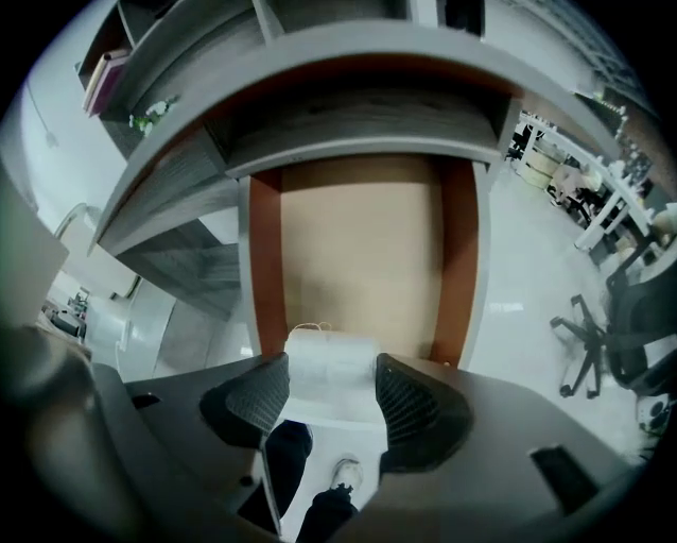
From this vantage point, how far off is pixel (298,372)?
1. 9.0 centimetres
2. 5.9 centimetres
1
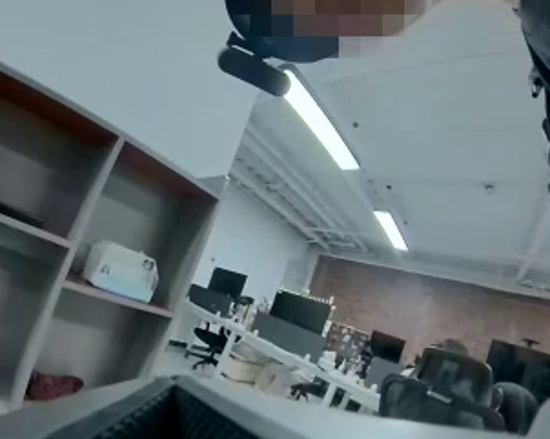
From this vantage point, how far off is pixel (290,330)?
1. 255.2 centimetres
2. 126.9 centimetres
1
